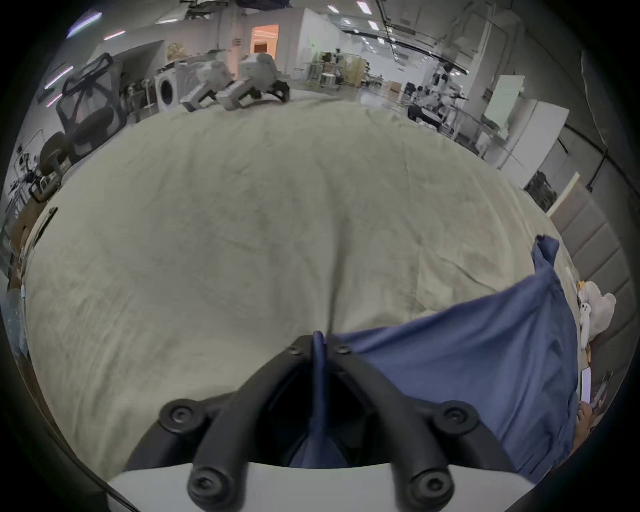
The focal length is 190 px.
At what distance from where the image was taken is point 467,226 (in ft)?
0.66

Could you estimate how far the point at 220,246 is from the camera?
131 millimetres

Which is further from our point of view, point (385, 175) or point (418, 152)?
point (418, 152)

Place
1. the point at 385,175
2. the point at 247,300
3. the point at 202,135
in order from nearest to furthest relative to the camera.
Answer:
the point at 247,300 < the point at 385,175 < the point at 202,135

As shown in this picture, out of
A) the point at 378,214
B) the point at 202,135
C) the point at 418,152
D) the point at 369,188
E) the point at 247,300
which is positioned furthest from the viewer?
the point at 418,152

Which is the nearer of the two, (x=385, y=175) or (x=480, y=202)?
(x=385, y=175)

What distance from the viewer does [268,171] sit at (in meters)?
0.19

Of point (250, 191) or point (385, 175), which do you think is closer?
point (250, 191)

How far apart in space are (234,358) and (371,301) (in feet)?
0.31

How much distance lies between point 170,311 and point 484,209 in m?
0.44

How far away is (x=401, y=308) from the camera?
0.407 feet

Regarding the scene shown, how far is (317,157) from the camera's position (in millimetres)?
227

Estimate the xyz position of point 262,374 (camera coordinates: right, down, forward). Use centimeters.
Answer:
(-2.5, 5.1, 6.9)

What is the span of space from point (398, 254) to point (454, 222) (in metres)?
0.12

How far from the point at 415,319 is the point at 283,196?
6.07 inches

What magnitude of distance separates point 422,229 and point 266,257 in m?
0.15

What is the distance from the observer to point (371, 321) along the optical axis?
116 millimetres

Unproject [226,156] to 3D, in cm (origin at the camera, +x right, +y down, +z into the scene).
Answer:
(-12.5, -13.3, 20.9)

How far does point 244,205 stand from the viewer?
158 millimetres

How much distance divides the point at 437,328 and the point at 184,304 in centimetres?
17.6

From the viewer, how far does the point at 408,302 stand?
0.13m

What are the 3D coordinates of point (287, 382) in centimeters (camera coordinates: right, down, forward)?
(-1.4, 5.4, 6.8)

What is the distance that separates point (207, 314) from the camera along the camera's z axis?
0.10m
